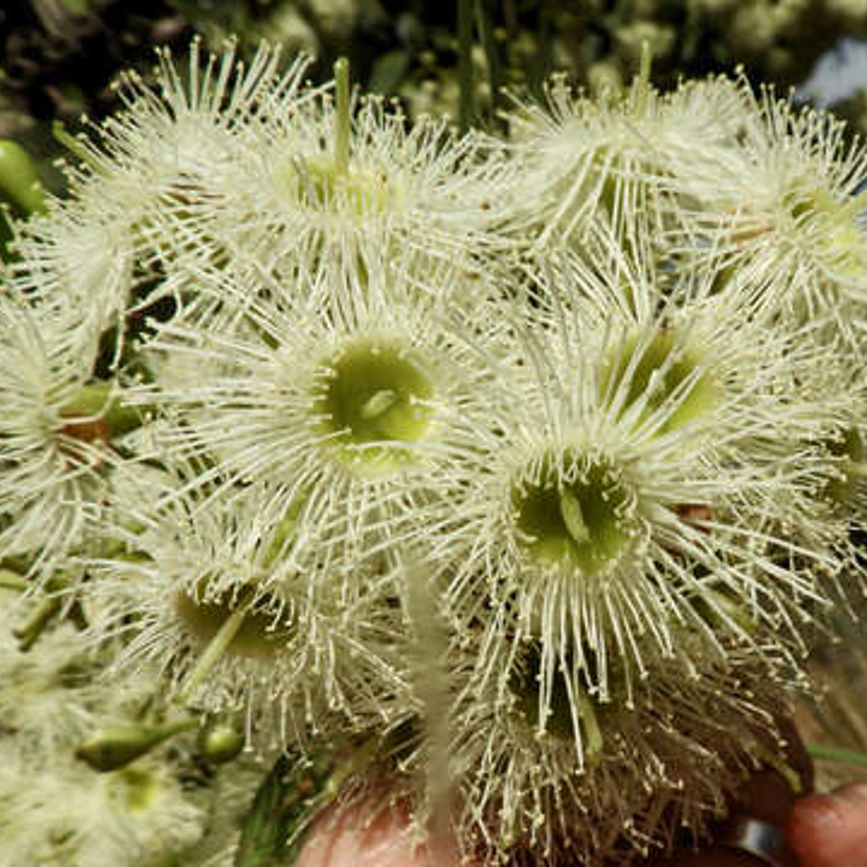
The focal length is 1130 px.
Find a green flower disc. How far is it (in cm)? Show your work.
Pixel: (374, 408)
Edges: (369, 343), (379, 473)
Apparent size = √((379 − 369)² + (473 − 343)²) = 130 px
Actual size ≈ 1.4 cm
Depth = focal length × actual size / apparent size = 1130 × 1.4 / 130 = 12.2 cm
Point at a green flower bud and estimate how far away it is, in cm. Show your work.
Pixel: (126, 742)
Edges: (78, 757), (196, 723)
Apparent size = √((196 − 78)² + (757 − 723)²) = 123 px
Actual size ≈ 1.6 cm
Depth = focal length × actual size / apparent size = 1130 × 1.6 / 123 = 14.7 cm
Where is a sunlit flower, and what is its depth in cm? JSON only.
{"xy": [30, 413], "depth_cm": 13.1}
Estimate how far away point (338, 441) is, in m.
0.120
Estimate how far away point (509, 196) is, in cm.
13.3
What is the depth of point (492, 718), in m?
0.126
